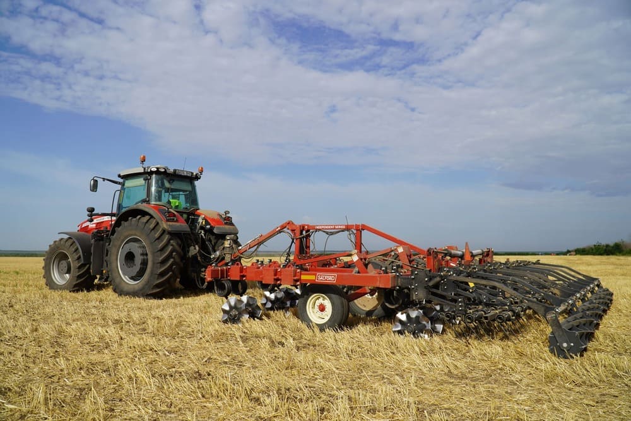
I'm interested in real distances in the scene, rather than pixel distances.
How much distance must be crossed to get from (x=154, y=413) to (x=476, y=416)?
2.00 metres

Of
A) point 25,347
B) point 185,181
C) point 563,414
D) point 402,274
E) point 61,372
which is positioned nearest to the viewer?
point 563,414

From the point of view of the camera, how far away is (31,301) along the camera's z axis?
23.6ft

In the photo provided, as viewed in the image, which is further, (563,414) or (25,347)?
(25,347)

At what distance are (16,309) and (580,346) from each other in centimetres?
685

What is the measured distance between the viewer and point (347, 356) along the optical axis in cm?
418

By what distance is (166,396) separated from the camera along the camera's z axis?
3.19 meters

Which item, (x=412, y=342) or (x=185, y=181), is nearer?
(x=412, y=342)

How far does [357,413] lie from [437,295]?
2.67 m

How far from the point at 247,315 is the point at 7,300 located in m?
4.12

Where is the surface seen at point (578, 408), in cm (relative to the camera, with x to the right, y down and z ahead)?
(168, 126, 296)

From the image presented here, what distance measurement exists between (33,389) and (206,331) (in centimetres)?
212

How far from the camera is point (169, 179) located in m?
8.66

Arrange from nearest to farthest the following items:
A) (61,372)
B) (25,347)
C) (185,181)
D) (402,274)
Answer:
(61,372) → (25,347) → (402,274) → (185,181)

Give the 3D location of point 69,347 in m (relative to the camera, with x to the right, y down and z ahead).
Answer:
(-2.34, 1.30, 4.42)

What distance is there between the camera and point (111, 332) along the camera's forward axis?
4941mm

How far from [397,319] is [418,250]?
1.42 m

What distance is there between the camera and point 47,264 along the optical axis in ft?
30.0

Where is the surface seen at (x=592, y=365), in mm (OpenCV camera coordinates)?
(2236, 1247, 3750)

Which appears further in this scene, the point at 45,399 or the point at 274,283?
the point at 274,283

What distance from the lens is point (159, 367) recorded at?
3.82m

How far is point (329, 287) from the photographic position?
5.45 meters

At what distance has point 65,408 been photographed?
2.96 metres
